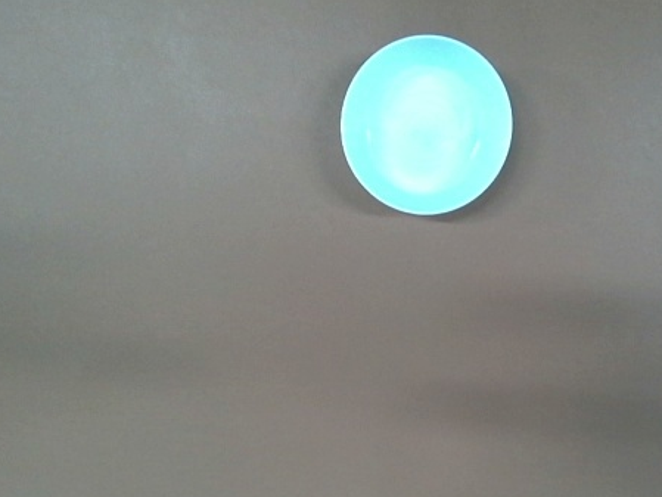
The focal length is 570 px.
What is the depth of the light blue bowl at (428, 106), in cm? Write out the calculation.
Physical size ≈ 12.2 cm
Opposite edges: (426, 36), (426, 214)
Size in the image = 214 - 36 = 178 px
Distance from the camera = focal length × physical size / size in the image = 570 × 12.2 / 178 = 39.1 cm
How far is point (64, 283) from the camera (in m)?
0.474
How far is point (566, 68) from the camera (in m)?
0.428
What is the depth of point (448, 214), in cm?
45.4
